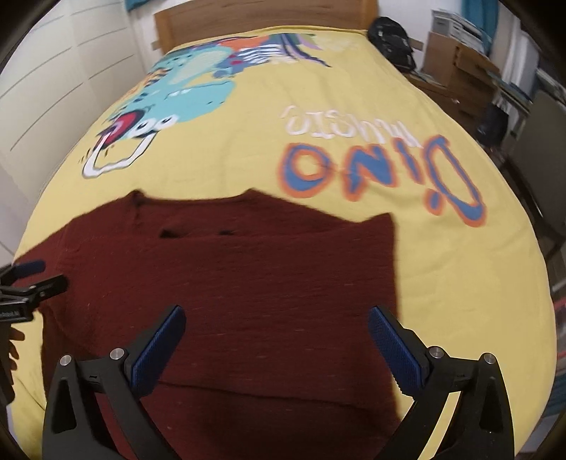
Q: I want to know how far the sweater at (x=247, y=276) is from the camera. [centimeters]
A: Around 20.0 centimeters.
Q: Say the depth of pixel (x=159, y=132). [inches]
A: Approximately 15.5 inches.
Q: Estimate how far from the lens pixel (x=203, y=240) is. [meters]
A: Pixel (x=203, y=240) sits about 0.218 meters away.
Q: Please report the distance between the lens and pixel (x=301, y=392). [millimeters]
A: It's roughly 146 millimeters from the lens.
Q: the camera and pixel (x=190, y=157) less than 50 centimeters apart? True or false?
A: True.
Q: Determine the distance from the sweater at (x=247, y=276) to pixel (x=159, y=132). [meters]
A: About 0.416 meters, straight-line.
